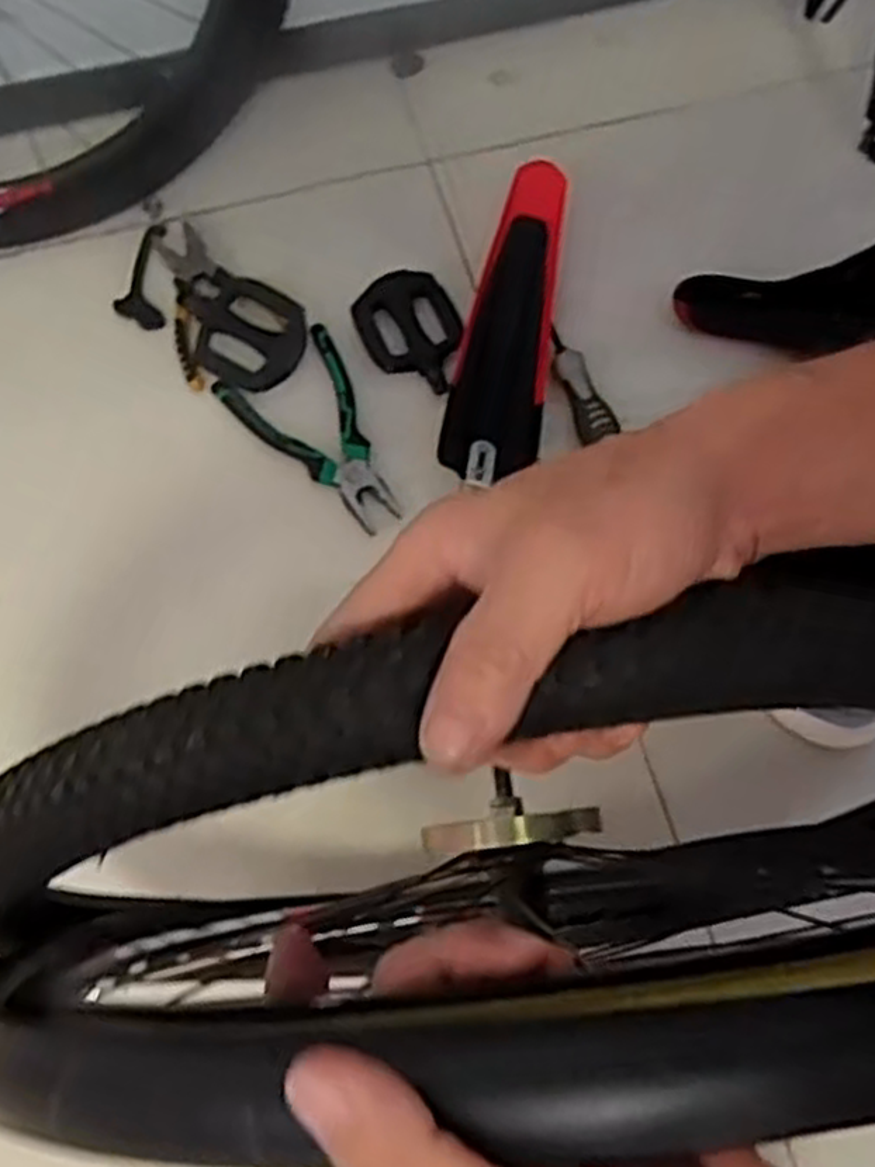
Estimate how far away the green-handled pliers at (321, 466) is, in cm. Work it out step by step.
Edge pixels: (211, 384), (401, 516)
Physical size across the view ≈ 19.5 cm
Size in the image = sqrt((401 - 211)^2 + (516 - 384)^2) = 231 px
Focal length ≈ 1020 px
Depth = focal length * physical size / size in the image = 1020 * 19.5 / 231 = 86.1 cm
